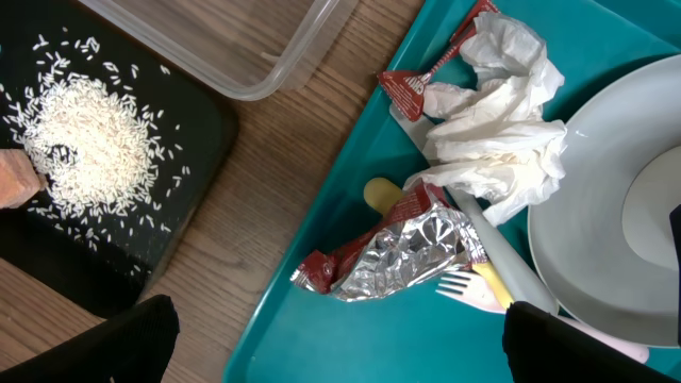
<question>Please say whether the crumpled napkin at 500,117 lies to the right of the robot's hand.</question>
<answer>Yes</answer>
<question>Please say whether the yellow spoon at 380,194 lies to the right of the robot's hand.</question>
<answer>Yes</answer>
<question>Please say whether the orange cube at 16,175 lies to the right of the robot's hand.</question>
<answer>No</answer>
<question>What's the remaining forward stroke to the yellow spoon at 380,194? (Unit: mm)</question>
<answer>148 mm</answer>
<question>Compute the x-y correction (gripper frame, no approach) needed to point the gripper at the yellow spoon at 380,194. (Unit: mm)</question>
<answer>Right by 27 mm, then down by 36 mm</answer>
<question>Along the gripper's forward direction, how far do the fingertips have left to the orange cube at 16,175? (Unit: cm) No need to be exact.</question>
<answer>16 cm</answer>
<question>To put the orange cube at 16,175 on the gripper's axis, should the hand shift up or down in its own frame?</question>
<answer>Down</answer>
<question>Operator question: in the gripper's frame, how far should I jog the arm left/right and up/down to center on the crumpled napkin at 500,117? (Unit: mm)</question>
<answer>Right by 87 mm, then up by 26 mm</answer>
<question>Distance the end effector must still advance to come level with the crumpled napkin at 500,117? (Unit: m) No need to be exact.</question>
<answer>0.12 m</answer>
